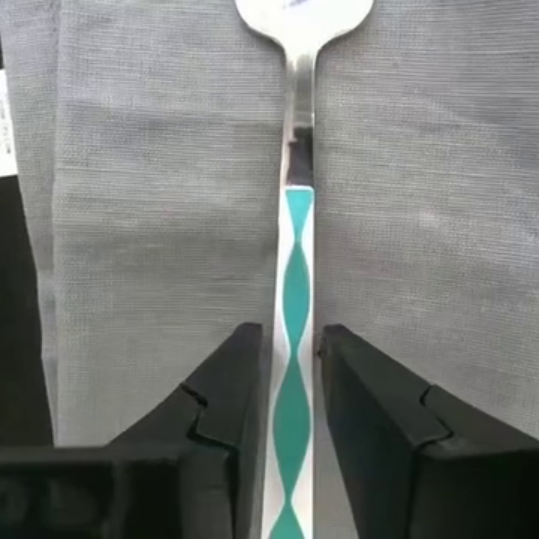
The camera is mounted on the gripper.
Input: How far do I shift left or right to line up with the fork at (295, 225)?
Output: left by 0.2cm
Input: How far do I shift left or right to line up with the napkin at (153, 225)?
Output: left by 3.3cm
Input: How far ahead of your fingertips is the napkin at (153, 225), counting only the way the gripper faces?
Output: roughly 1.0cm
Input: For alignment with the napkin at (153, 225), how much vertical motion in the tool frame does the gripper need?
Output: up by 2.7cm
